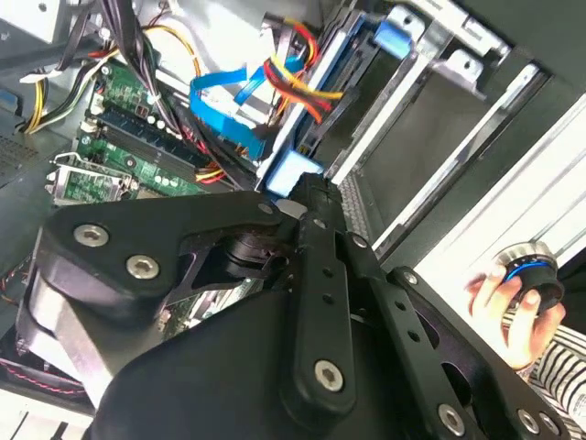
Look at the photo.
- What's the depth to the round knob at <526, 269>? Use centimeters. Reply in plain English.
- The round knob at <526, 269> appears at a camera distance of 39.3 centimeters.
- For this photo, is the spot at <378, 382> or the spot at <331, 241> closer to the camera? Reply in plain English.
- The spot at <378, 382> and the spot at <331, 241> differ in depth, and the closer of them is the spot at <378, 382>.
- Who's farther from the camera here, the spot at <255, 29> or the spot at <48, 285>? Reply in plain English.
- Of the spot at <255, 29> and the spot at <48, 285>, the more distant from the viewpoint is the spot at <255, 29>.
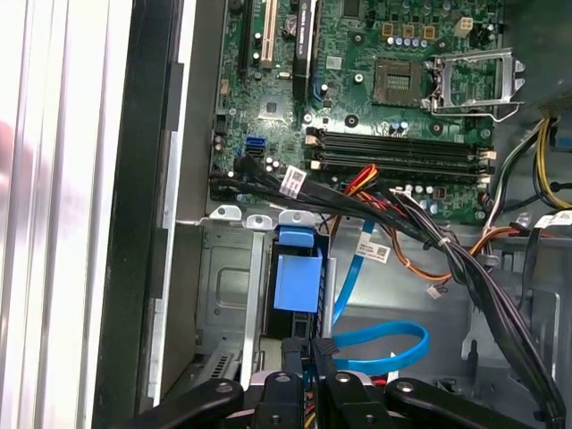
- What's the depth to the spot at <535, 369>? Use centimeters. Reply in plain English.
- The spot at <535, 369> appears at a camera distance of 19.4 centimeters.
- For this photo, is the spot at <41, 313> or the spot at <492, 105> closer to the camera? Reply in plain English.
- The spot at <41, 313> and the spot at <492, 105> differ in depth, and the closer of them is the spot at <492, 105>.
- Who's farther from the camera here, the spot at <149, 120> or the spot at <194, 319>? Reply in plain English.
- Of the spot at <149, 120> and the spot at <194, 319>, the more distant from the viewpoint is the spot at <194, 319>.
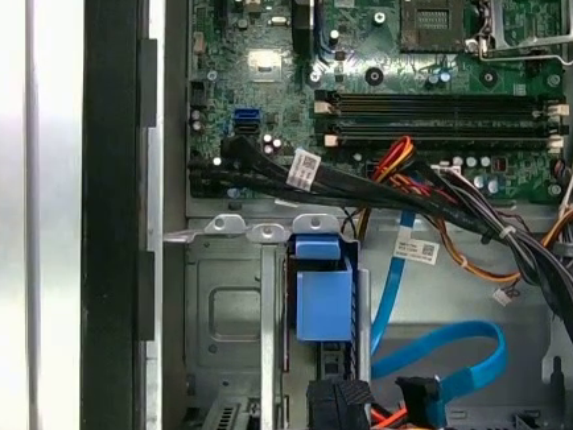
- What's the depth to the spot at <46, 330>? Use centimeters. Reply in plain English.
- The spot at <46, 330> appears at a camera distance of 36.2 centimeters.
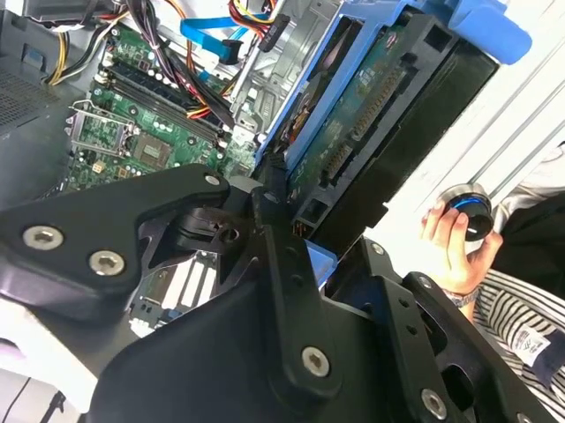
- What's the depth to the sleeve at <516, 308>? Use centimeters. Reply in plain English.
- The sleeve at <516, 308> appears at a camera distance of 68.3 centimeters.
